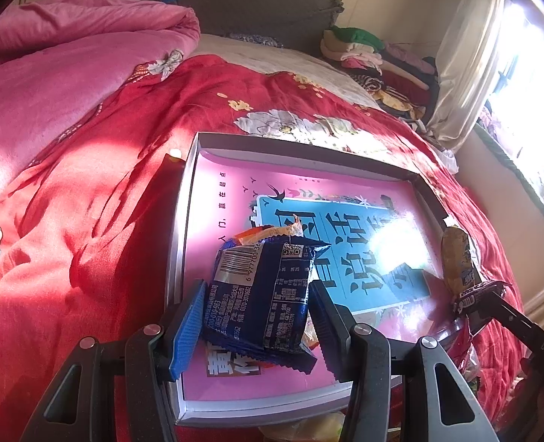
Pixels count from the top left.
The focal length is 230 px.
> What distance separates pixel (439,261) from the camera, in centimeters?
22.0 cm
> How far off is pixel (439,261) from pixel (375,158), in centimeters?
19.7 cm
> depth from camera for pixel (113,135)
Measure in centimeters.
19.6 cm
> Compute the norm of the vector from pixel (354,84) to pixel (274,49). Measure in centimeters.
63.0 cm
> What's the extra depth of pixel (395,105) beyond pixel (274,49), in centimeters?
20.8 cm
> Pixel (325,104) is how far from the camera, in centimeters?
46.6 cm
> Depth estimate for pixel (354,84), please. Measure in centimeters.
87.8 cm
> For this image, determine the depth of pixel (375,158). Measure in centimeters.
34.6 cm
